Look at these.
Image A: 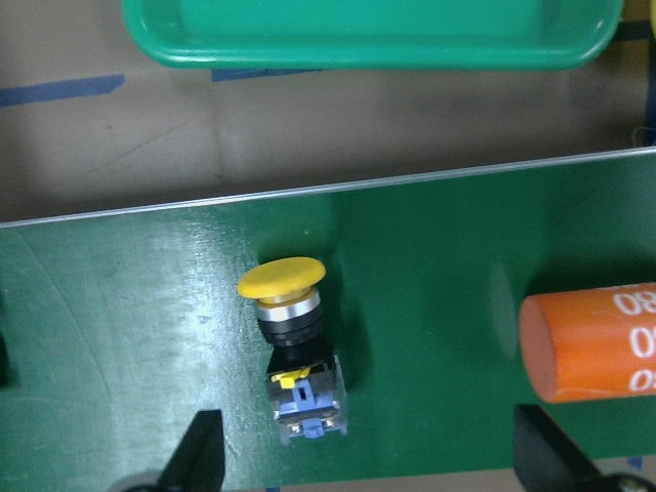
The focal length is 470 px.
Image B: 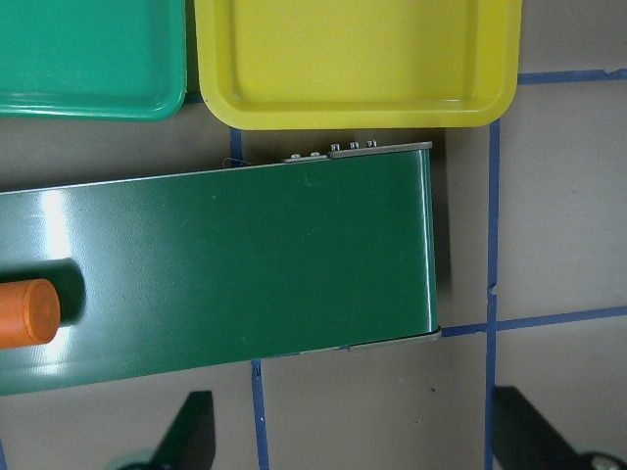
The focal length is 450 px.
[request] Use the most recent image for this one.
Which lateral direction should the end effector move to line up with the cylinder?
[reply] Left.
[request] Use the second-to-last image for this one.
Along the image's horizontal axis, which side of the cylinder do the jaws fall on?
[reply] Left.
